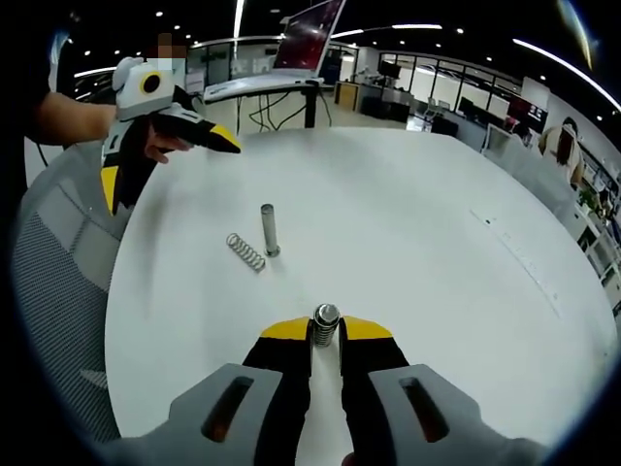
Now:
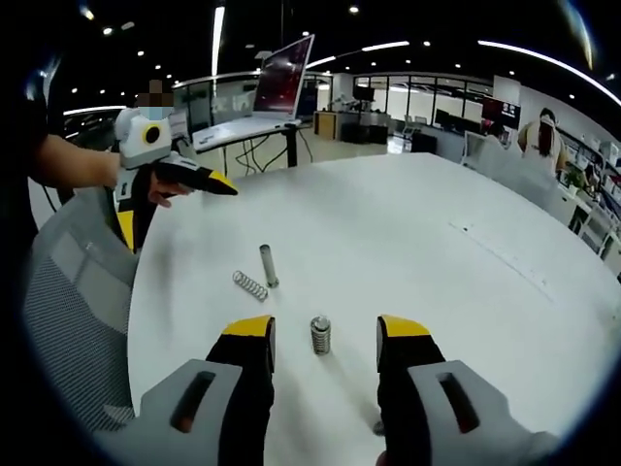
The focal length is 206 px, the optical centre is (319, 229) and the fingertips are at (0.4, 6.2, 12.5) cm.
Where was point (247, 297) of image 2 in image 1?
[241, 265]
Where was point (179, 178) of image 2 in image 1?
[178, 132]
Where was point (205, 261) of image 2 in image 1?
[201, 219]
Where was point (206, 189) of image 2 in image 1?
[206, 145]
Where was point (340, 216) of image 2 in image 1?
[357, 184]
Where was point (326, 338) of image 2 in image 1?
[331, 332]
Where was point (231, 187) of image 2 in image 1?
[234, 145]
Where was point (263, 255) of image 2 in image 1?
[264, 217]
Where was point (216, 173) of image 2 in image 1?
[221, 128]
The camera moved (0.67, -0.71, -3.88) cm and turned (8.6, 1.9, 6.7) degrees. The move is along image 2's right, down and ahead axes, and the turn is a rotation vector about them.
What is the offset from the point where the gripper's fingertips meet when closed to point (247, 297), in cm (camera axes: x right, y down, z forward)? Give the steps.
Same point in image 1: (241, 265)
Lens distortion: too large to triangulate
Depth by eye ~ 22.4 cm
Right of the camera ~ -8.5 cm
Down from the camera ~ 8.1 cm
Offset = (right, down, depth) - fingertips = (-8.5, 8.1, 22.4) - (0.4, 6.2, 12.5) = (-8.9, 1.9, 9.9) cm
Would the fingertips close on that exact spot? no
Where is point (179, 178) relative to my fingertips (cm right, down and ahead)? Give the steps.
Same point in image 1: (178, 132)
Lens distortion: too large to triangulate
Depth by eye ~ 23.1 cm
Right of the camera ~ -19.4 cm
Down from the camera ~ -7.0 cm
Offset = (right, down, depth) - fingertips = (-19.4, -7.0, 23.1) - (0.4, 6.2, 12.5) = (-19.8, -13.2, 10.6) cm
Would the fingertips close on that exact spot? no
